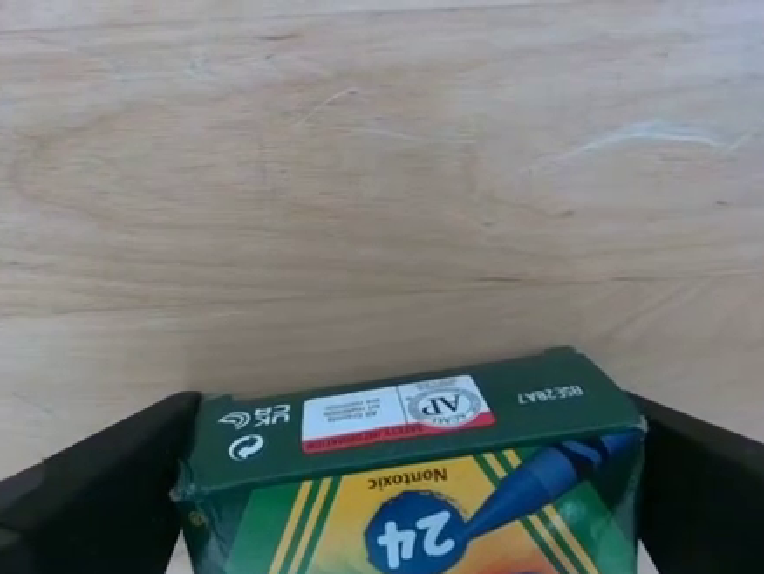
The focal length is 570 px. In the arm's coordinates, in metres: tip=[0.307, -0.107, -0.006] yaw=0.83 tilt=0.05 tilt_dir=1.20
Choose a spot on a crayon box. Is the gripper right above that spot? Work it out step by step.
Crayon box: pixel (409, 506)
Where the gripper would land: (403, 418)
Offset right in the picture ~ -0.003 m
Offset up in the picture ~ 0.000 m
Picture right, in the arm's axes = (cos(yaw), sin(yaw)) = (cos(0.83), sin(0.83)) = (0.675, 0.738)
Picture up, in the arm's axes = (-sin(yaw), cos(yaw)) = (-0.738, 0.675)
Move = offset right * picture right + offset up * picture up = -0.003 * (0.675, 0.738) + 0.000 * (-0.738, 0.675) = (-0.002, -0.002) m
New position = tip + move = (0.307, -0.107) + (-0.002, -0.002) = (0.305, -0.109) m
Distance to move = sqrt((-0.002)**2 + (-0.002)**2) = 0.003 m
Lined up (within 0.02 m)? 0.003 < 0.02, so yes
